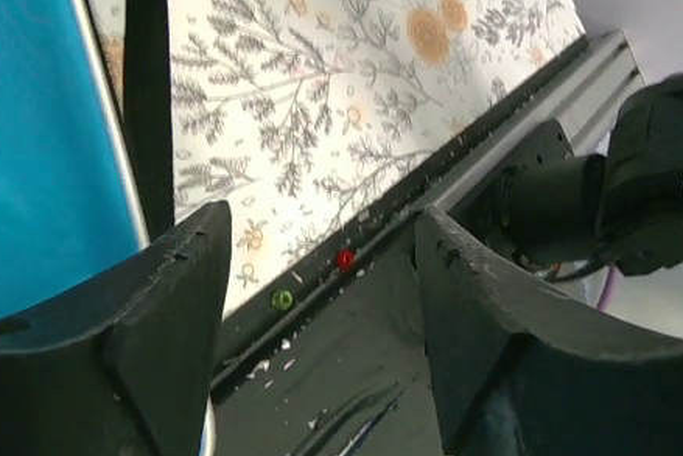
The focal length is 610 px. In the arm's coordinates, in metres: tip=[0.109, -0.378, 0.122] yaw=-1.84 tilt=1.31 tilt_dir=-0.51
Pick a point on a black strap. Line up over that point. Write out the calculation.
Black strap: pixel (147, 119)
Where the gripper would land: (124, 268)
Error right in the image: about 0.001 m
Error up in the image: about 0.060 m
Image right, in the arm's axes = (cos(yaw), sin(yaw)) = (cos(-1.84), sin(-1.84)) = (-0.266, -0.964)
Image up, in the arm's axes = (-sin(yaw), cos(yaw)) = (0.964, -0.266)
Move = error right * image right + error up * image up = 0.001 * (-0.266, -0.964) + 0.060 * (0.964, -0.266) = (0.058, -0.017) m
Goal = tip + move = (0.109, -0.378) + (0.058, -0.017) = (0.167, -0.395) m
Distance to move = sqrt(0.058^2 + (-0.017)^2) = 0.060 m
Already lined up (within 0.02 m)? 0.060 >= 0.02, so no
